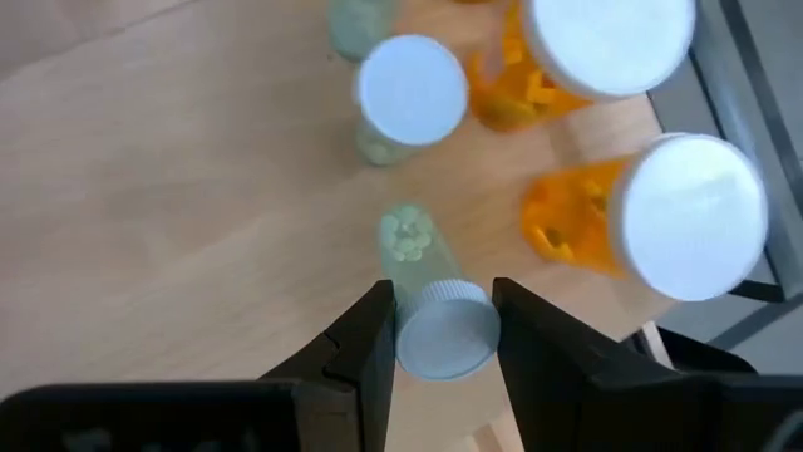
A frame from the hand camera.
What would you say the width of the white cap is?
1.0 in wide.
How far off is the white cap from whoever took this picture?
3.8 in from the camera.
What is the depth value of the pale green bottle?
Looks like 3.6 in.
